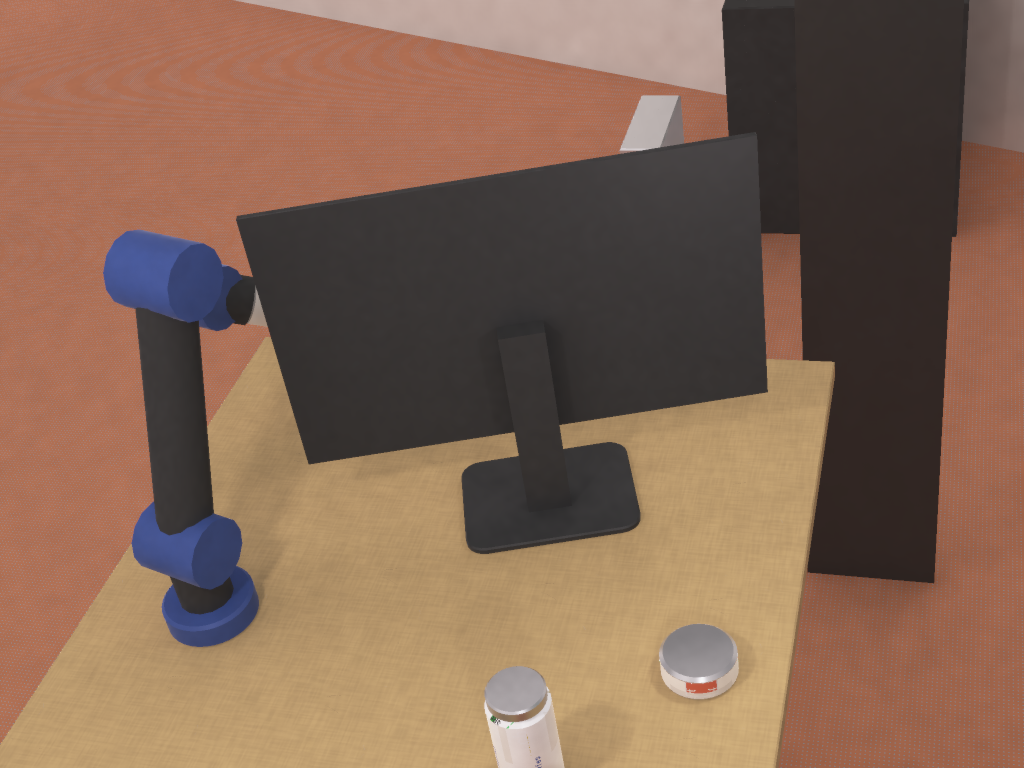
[request] Guess how far the jar at pixel column 522, row 720 is from the lens. I need it in meters. Format: JSON
[reply] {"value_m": 1.40}
[request] what is distance of the monitor at pixel column 520, row 321 to the camera
I need it in meters. Format: JSON
[reply] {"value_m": 1.67}
[request] How far is the monitor at pixel column 520, row 321 located from point column 333, row 25 in meters? Format: JSON
[reply] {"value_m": 4.23}
